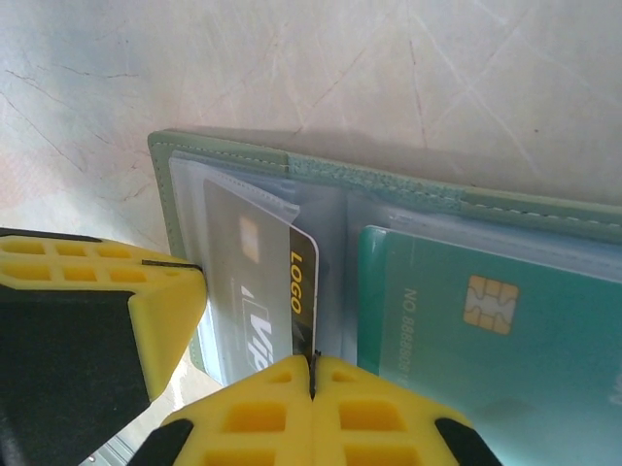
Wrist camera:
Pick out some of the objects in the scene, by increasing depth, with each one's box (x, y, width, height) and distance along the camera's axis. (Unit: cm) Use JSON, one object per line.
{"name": "teal bank card", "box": [358, 227, 264, 239], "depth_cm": 6.8}
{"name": "gray VIP card", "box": [203, 181, 115, 202], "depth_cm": 10.1}

